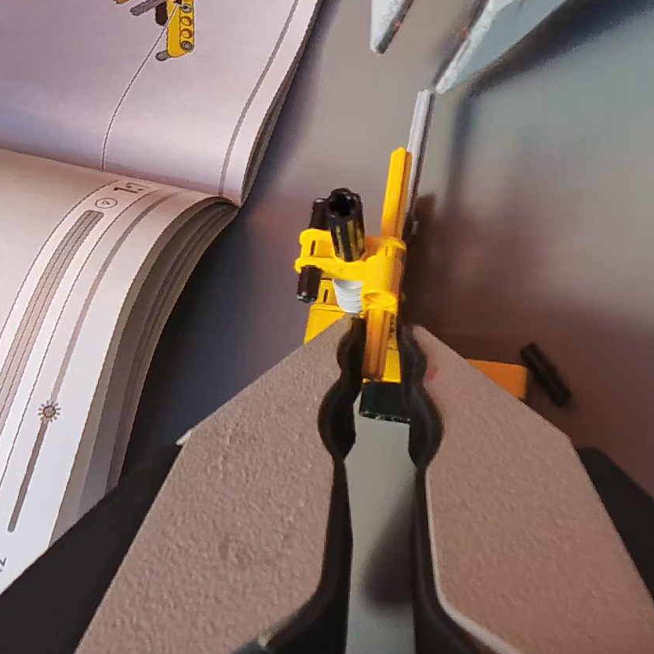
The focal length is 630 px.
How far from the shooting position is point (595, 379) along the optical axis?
152mm

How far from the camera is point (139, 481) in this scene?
9.0cm

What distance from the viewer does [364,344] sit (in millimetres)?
131

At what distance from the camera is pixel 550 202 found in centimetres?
17.2

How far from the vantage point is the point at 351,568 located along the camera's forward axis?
14.2cm

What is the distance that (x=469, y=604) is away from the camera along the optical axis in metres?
0.068

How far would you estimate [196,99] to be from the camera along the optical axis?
0.621 feet

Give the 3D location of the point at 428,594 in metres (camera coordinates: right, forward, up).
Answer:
(0.012, 0.070, -0.031)

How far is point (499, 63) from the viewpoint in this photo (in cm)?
19.1

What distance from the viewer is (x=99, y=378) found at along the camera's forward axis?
0.127 metres
